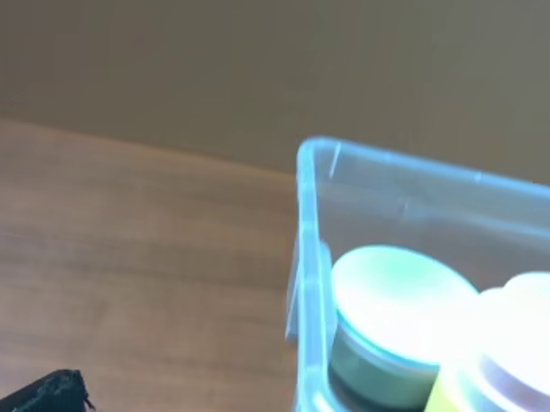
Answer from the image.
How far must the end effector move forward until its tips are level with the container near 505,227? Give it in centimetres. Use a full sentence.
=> The container near 505,227 lies ahead of the gripper tips, along the gripper axis, by 32.7 centimetres.
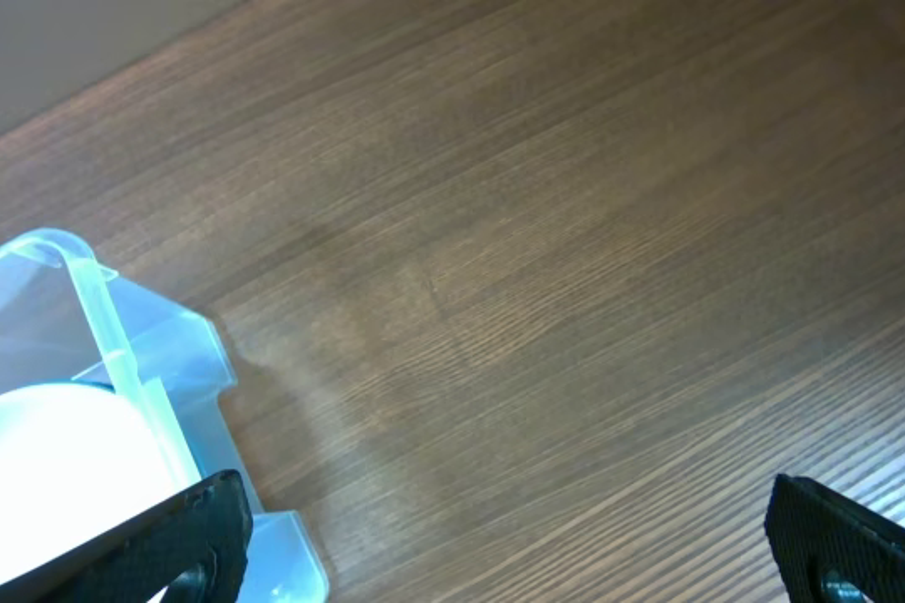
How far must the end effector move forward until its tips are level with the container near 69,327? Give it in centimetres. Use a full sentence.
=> The container near 69,327 lies ahead of the gripper tips, along the gripper axis, by 23.9 centimetres.
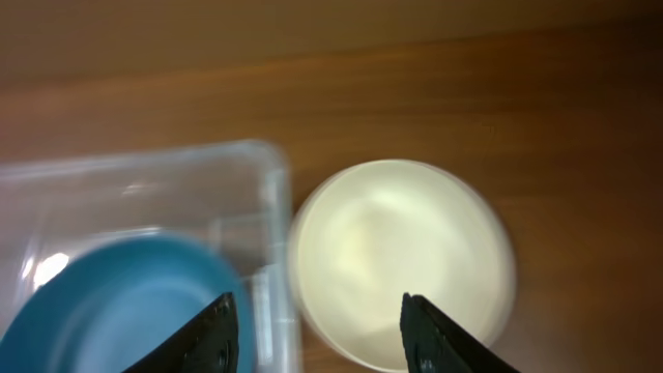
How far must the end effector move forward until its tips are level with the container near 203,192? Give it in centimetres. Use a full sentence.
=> The container near 203,192 lies ahead of the gripper tips, along the gripper axis, by 23.4 centimetres.
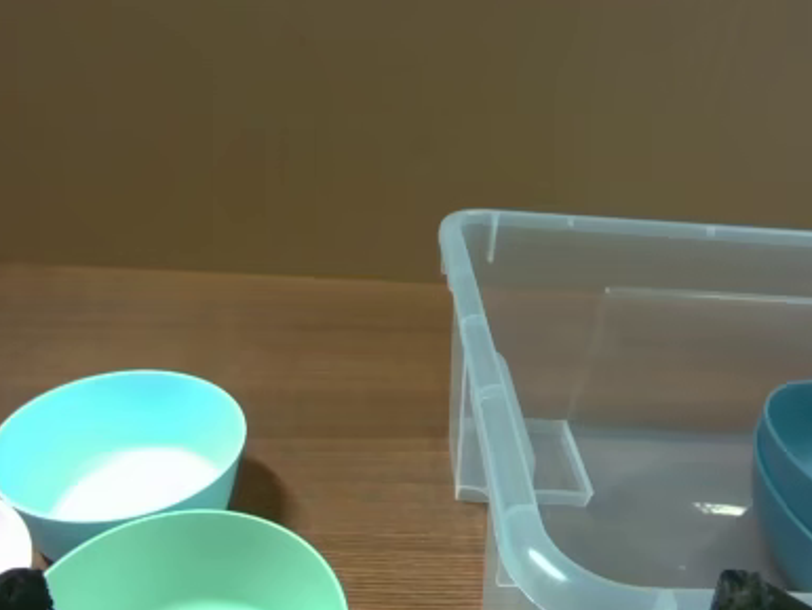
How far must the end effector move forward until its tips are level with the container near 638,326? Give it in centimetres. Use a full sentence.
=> The container near 638,326 lies ahead of the gripper tips, along the gripper axis, by 29.3 centimetres.
